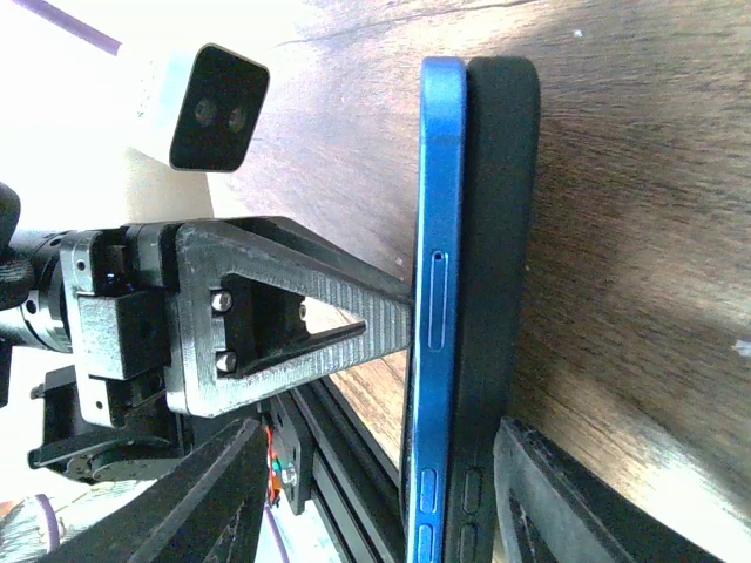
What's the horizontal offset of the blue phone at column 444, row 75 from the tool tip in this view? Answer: 1.0 cm right
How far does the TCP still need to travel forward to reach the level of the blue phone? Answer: roughly 1.0 cm
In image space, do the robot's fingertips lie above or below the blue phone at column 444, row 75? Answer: below
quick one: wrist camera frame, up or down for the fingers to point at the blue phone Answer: up
